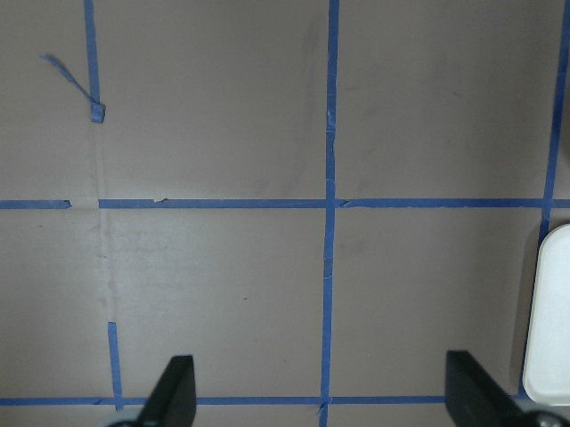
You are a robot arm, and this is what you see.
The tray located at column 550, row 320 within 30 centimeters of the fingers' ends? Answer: No.
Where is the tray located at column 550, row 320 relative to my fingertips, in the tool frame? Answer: Right 29.3 centimeters; down 10.1 centimeters; forward 31.0 centimeters.
